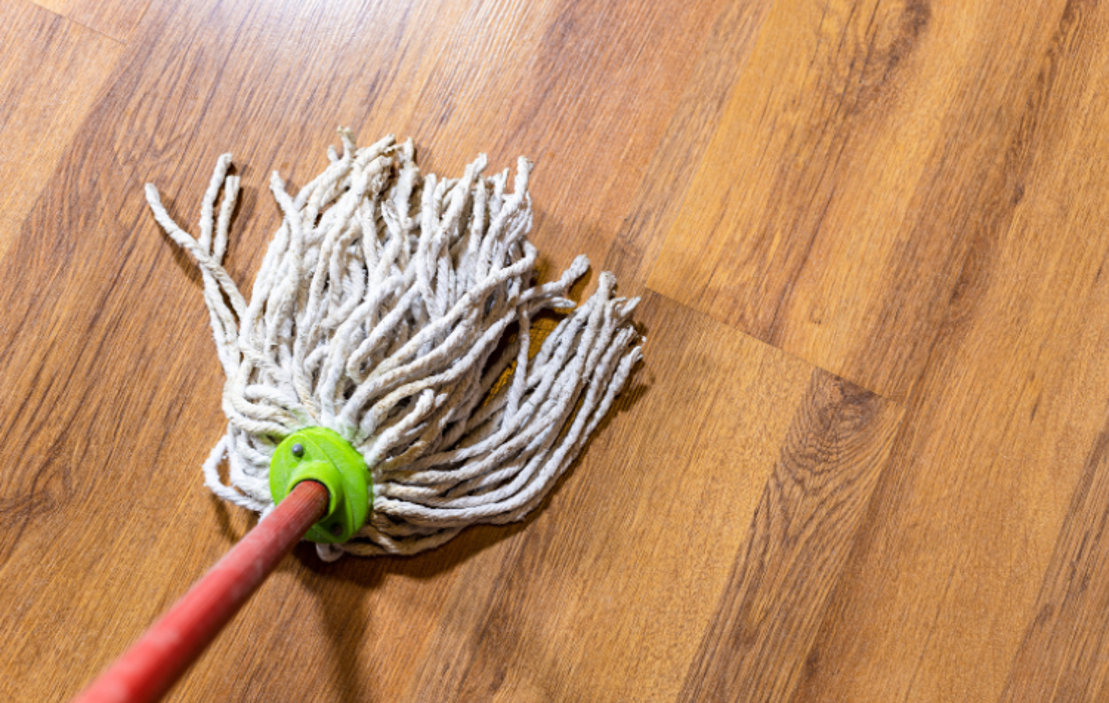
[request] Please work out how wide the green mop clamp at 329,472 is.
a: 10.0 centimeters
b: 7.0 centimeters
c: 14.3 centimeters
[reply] b
